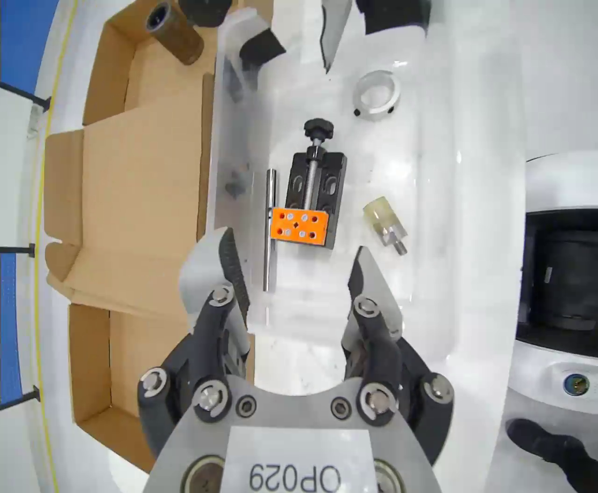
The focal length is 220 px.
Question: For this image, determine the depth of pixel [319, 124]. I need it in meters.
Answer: Roughly 0.231 meters.

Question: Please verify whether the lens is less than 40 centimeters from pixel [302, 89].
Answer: yes

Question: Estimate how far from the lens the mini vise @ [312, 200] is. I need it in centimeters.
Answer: 24.7 centimeters, roughly.

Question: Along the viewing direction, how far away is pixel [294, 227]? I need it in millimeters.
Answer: Roughly 223 millimeters from the viewpoint.

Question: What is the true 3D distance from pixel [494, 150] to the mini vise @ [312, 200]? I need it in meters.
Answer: 0.183 meters

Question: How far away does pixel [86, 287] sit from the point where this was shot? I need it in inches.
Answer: The camera is 12.6 inches from pixel [86, 287].

